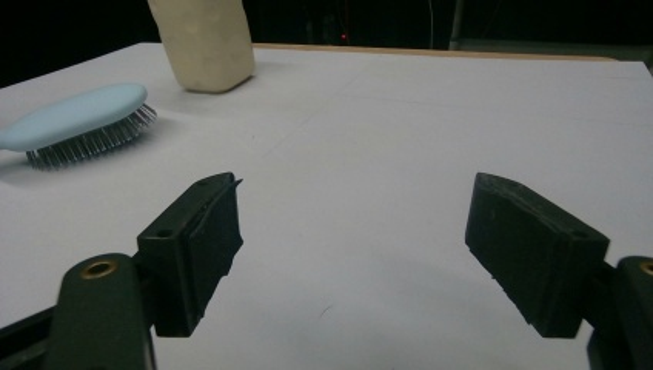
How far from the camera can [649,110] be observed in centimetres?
26.9

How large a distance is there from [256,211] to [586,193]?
19.9 cm

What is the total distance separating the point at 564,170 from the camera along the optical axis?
0.22 meters

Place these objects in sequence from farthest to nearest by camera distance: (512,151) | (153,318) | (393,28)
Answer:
(393,28)
(512,151)
(153,318)

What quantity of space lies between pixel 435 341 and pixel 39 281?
20.7cm

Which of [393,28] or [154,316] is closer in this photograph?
[154,316]

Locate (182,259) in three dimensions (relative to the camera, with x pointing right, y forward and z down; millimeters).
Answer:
(-29, 67, 15)

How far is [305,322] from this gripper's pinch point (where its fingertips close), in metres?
0.07

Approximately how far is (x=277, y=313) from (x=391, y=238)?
0.07 meters

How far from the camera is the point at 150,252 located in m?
0.07

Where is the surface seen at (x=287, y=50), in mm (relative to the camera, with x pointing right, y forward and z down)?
(-62, 531, -214)

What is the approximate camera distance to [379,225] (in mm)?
192

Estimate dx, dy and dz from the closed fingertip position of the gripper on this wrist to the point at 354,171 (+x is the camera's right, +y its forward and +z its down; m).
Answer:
(0.012, 0.125, -0.016)

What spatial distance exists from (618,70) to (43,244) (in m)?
0.52

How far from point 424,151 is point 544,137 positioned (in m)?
0.09

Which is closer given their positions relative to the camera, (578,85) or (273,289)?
(273,289)

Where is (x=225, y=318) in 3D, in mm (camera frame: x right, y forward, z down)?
(-46, 153, 61)

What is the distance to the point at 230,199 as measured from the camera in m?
0.09

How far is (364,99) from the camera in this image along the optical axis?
33.9 centimetres

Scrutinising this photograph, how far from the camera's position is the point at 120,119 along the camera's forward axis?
10.78 inches

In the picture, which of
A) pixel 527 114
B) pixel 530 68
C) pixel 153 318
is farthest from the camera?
pixel 530 68

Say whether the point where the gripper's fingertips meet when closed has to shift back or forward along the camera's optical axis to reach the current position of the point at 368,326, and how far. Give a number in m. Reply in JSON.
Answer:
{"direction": "forward", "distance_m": 0.031}

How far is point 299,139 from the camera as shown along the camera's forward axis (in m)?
0.28

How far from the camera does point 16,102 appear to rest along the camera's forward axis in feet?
1.44

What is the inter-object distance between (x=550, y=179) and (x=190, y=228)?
0.725ft

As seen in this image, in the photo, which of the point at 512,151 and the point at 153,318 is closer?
the point at 153,318

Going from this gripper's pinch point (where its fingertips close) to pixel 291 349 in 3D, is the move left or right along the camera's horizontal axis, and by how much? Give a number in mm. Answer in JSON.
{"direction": "left", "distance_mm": 23}
